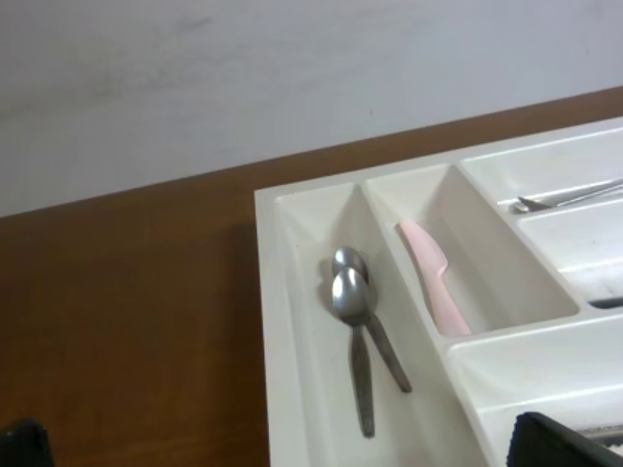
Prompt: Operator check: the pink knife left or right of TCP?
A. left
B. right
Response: B

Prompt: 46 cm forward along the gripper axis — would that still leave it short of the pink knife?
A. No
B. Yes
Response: A

